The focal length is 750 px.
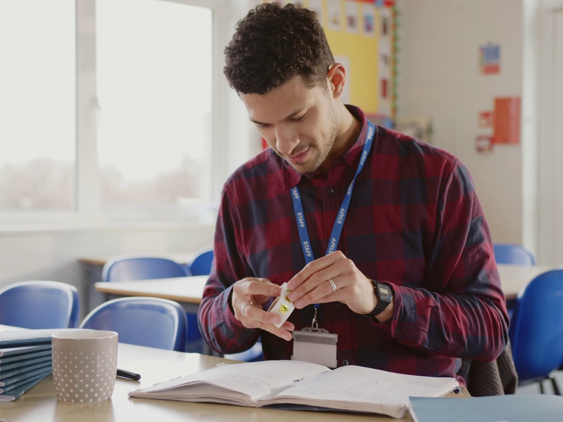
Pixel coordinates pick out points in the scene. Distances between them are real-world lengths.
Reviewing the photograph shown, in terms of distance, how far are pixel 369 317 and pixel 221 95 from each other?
4051mm

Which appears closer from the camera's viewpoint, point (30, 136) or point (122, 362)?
point (122, 362)

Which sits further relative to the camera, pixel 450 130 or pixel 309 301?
pixel 450 130

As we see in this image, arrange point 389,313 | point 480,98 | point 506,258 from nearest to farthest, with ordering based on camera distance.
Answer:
point 389,313 < point 506,258 < point 480,98

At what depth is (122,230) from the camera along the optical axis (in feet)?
15.0

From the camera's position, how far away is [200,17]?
5264 millimetres

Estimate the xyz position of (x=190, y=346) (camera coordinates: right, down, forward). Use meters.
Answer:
(-0.39, 0.58, 3.20)

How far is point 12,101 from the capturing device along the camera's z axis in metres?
4.32

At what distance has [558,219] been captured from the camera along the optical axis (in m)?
5.27

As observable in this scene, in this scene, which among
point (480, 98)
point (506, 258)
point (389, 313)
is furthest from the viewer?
point (480, 98)

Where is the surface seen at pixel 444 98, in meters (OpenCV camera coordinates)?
(1.23, -0.85, 5.62)

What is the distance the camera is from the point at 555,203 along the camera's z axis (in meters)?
5.28

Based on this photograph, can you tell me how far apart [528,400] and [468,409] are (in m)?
0.09

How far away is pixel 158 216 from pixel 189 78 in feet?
3.26

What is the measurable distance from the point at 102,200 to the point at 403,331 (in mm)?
3641

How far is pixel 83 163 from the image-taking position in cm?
458

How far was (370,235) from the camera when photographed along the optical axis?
1591mm

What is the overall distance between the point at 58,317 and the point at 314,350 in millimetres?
1157

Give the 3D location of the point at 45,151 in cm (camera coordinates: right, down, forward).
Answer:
(-141, -36, 447)

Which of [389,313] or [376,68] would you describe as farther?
[376,68]

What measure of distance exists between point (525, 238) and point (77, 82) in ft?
10.5

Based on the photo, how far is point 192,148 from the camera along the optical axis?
205 inches

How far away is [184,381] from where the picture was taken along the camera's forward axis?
1191 millimetres
